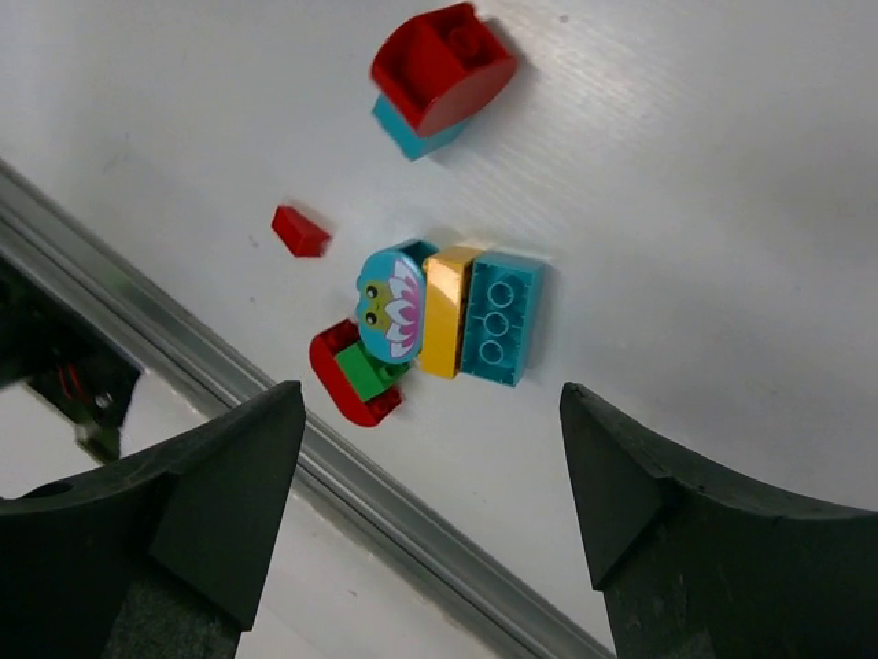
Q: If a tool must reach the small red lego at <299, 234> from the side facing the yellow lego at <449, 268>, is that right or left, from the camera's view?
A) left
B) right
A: B)
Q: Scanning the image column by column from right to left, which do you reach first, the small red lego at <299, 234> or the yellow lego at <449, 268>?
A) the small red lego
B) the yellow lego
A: B)
